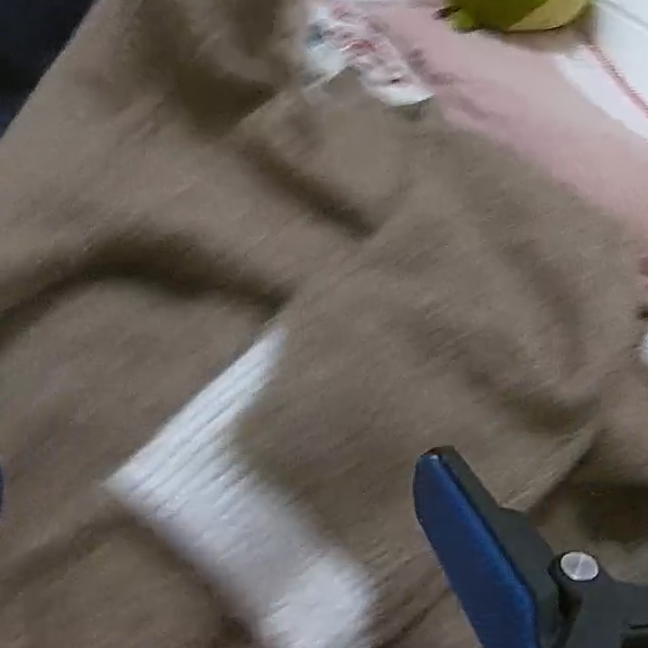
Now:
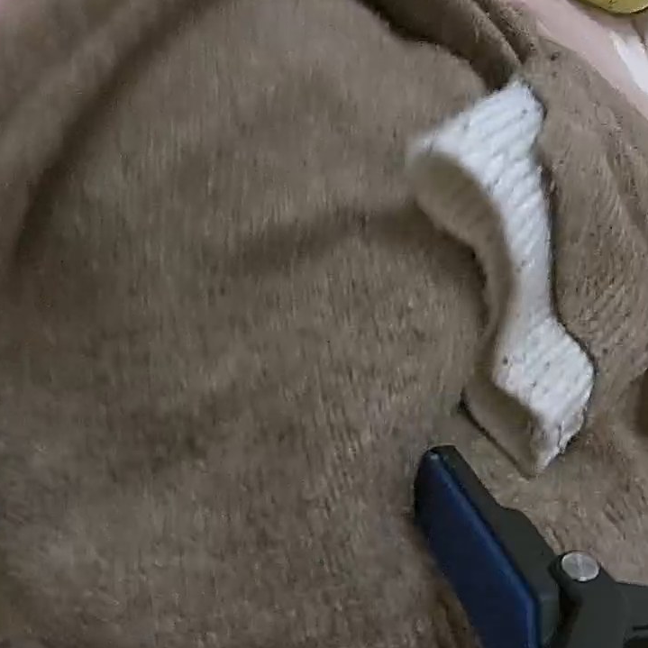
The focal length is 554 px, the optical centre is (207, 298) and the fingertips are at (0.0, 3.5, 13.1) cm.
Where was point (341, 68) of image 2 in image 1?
[79, 396]
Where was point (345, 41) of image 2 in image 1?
[87, 362]
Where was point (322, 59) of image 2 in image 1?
[57, 397]
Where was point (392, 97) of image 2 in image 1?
[143, 392]
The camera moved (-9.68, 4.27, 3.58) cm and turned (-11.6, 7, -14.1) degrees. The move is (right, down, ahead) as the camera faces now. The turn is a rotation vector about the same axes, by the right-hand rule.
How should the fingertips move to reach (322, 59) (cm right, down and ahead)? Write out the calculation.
Same point in image 1: (57, 397)
Lens distortion: large, but it has little effect on this depth
Corrected for the turn = (57, 397) rotated by (11.6, -7, 14.1) degrees = (-23, 237)
Parallax in x = -23 − 322 = -345 px
Pixels from centre = -23 − 207 = -230 px
Depth = (focal length × move right − pixels from centre × move ahead) ÷ parallax = (554 × (-9.68) − (-230) × 3.58) ÷ (-345) = (-5362.72 − (-823.4)) ÷ (-345) = -4539.32 ÷ (-345) = 13.2 cm
Right of the camera ≈ 3.0 cm
Down from the camera ≈ -6.2 cm
From the fingertips = (right, down, depth) − fingertips = (3.0, -6.2, 13.2) − (0.0, 3.5, 13.1) = (3.0, -9.7, 0.1) cm
Between the fingers? no
